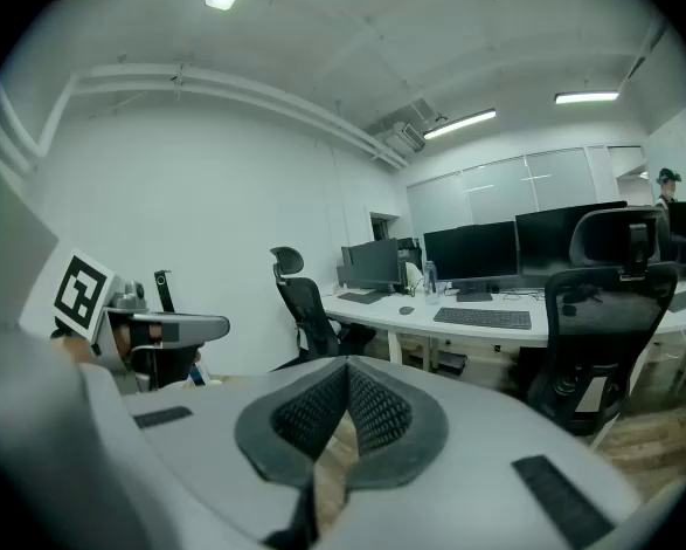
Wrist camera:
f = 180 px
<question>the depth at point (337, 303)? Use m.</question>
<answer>~1.40 meters</answer>
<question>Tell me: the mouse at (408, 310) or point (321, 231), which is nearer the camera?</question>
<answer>The mouse at (408, 310)</answer>
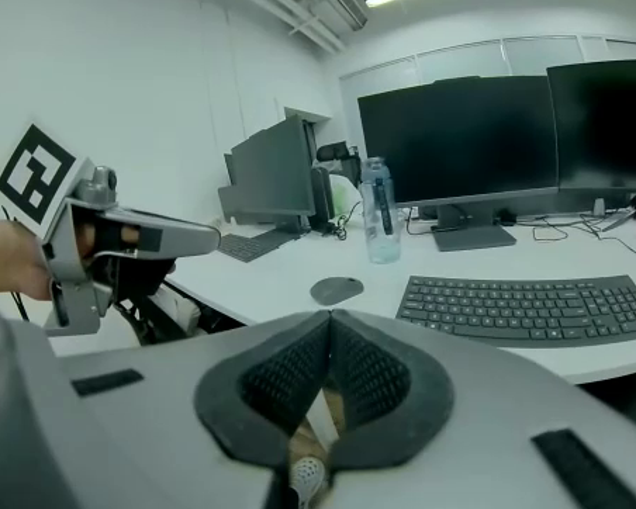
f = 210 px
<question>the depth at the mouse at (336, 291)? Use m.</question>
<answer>~0.44 meters</answer>
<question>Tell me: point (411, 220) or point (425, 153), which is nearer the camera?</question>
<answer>Point (425, 153)</answer>
